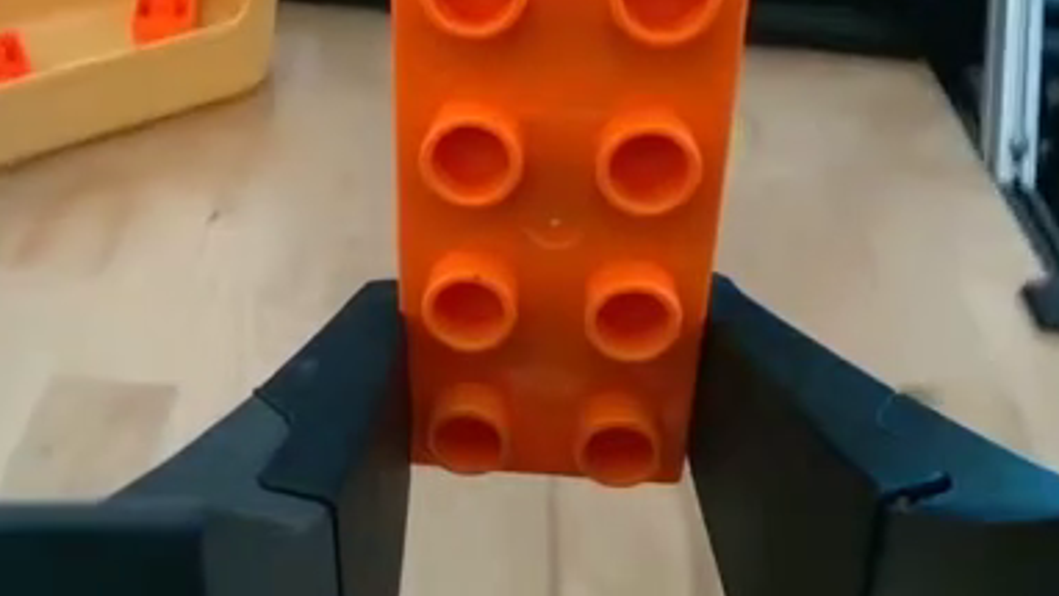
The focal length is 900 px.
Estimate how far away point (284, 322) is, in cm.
36.3
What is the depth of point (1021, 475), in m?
0.061
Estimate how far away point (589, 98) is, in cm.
8.4
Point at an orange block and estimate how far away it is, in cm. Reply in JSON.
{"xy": [566, 170], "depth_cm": 8.7}
